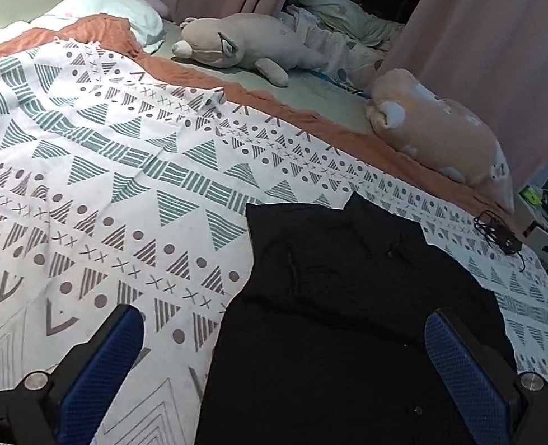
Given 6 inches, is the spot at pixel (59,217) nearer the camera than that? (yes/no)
no
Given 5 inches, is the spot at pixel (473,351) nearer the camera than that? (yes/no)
yes
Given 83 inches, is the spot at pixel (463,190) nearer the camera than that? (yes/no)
yes
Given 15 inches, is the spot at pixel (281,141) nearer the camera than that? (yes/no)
no
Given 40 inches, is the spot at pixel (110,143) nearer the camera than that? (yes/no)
yes
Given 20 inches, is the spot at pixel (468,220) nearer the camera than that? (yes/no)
no
